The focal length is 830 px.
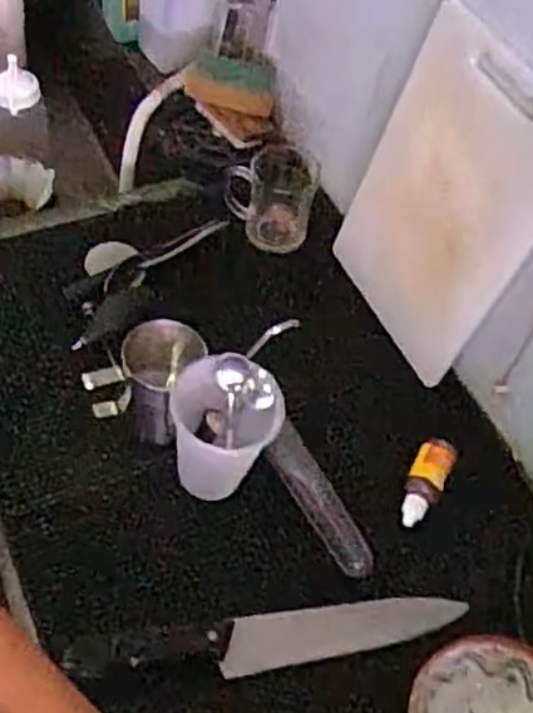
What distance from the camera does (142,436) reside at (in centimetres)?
72.6

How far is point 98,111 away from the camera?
4.103ft

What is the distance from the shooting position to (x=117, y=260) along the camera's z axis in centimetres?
85.6

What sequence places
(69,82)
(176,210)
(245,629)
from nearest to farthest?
(245,629), (176,210), (69,82)

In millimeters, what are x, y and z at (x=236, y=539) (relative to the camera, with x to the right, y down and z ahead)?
(-26, 153, 698)

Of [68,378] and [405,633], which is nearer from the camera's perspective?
[405,633]

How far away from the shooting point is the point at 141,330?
0.718m

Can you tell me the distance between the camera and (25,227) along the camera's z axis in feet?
2.986

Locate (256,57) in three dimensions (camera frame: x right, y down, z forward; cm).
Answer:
(-1.4, -36.5, 100.7)

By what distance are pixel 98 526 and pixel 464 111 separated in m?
0.476

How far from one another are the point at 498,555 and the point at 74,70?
931 mm

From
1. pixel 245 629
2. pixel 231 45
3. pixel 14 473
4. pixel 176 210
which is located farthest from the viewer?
pixel 231 45

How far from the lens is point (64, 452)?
0.730 meters

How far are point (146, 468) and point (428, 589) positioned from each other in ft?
0.842

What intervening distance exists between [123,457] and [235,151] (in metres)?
0.403

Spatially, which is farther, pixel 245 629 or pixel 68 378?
pixel 68 378

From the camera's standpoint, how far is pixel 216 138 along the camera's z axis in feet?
3.171

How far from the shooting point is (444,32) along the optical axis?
70.3 centimetres

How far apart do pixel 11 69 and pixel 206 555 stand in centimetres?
68.2

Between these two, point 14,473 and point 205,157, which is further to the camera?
point 205,157

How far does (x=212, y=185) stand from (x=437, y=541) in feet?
1.447

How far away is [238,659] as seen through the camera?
63.9 cm

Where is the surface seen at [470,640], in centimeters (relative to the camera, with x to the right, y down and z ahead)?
(15.0, 21.1, 63.3)
